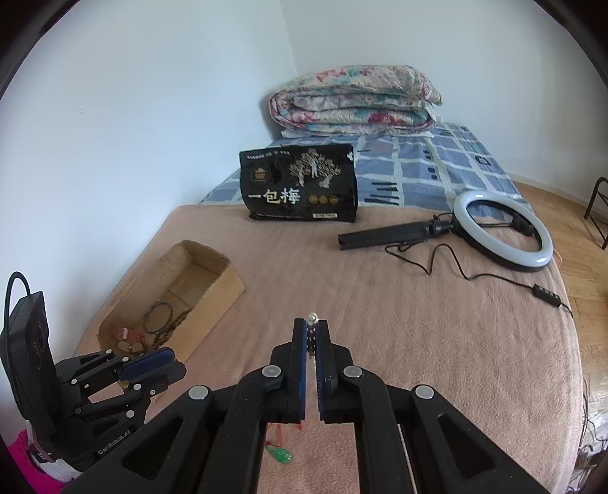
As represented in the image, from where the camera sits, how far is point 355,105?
2.630 feet

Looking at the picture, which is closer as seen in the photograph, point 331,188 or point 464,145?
point 331,188

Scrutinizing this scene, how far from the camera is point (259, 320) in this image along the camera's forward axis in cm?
32.8

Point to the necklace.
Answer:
(312,319)

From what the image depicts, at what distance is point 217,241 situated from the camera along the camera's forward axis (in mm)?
484

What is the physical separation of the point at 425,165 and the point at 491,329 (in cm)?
55.4

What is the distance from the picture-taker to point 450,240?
366 mm

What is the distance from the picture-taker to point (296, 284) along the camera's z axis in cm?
36.5

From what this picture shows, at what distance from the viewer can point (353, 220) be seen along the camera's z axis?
1.457 ft

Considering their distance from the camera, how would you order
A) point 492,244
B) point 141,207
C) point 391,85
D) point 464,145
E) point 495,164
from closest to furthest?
point 492,244 → point 141,207 → point 495,164 → point 391,85 → point 464,145

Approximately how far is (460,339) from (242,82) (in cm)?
110.7

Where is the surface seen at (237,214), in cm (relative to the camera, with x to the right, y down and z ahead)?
(-16.5, -11.8, 53.9)

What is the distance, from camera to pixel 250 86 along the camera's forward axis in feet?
2.61

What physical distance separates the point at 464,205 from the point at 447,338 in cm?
29.4

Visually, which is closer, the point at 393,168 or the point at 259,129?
the point at 393,168

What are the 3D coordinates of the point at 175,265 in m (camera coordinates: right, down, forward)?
(-0.259, 0.002, 0.413)

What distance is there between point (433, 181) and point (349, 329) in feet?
1.61

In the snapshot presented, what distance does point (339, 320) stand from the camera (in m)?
0.31
